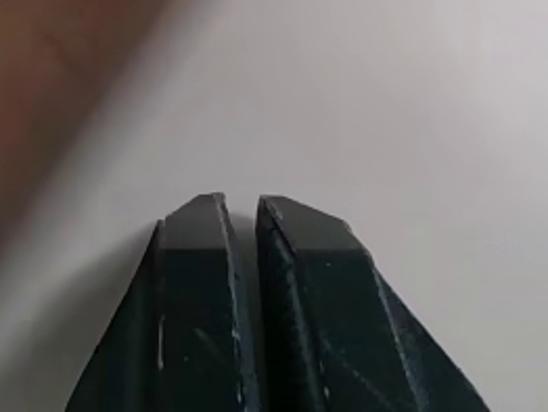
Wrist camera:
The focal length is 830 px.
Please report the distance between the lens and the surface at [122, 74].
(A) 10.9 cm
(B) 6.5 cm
A
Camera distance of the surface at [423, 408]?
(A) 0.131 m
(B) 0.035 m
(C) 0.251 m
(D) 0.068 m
D
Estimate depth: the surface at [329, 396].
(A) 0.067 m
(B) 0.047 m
A
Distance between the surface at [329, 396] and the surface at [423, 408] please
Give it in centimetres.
0.7 cm
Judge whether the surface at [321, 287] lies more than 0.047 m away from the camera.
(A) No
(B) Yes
B
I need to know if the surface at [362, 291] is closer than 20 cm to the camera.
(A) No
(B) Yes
B
